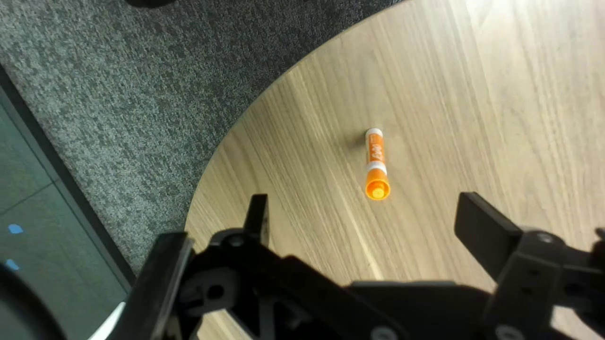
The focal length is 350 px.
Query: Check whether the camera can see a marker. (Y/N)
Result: Y.
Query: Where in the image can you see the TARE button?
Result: No TARE button in view, so I can't say.
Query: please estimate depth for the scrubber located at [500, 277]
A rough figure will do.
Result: I can't see the scrubber here.
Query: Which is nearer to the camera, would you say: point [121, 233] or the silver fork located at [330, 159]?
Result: I can't tell, because I don't see any silver fork.
